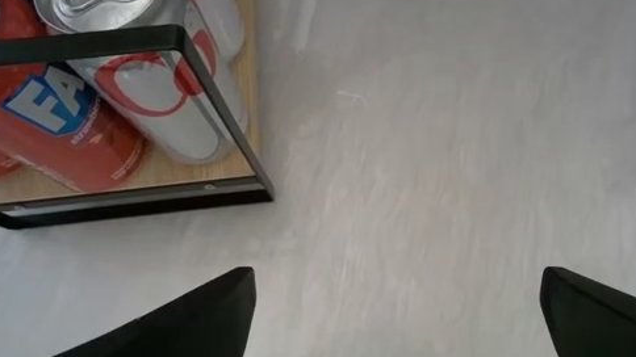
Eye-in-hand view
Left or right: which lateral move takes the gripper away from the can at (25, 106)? Right
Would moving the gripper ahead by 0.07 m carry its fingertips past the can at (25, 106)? No
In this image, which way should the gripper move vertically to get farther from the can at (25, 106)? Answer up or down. Down
